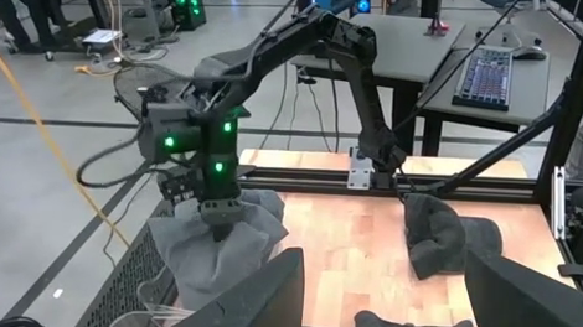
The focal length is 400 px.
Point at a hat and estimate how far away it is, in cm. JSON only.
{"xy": [222, 254], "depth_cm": 60.8}
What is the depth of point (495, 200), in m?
0.949
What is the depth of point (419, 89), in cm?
120.2
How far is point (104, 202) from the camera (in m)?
2.343
